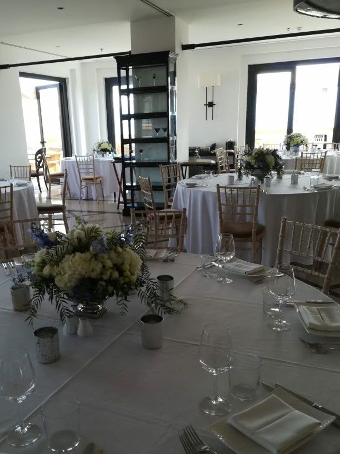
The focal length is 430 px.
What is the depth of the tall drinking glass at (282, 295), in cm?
146.6
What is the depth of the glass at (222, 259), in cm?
191.4
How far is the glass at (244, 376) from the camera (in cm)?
113.2
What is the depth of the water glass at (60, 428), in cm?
97.4
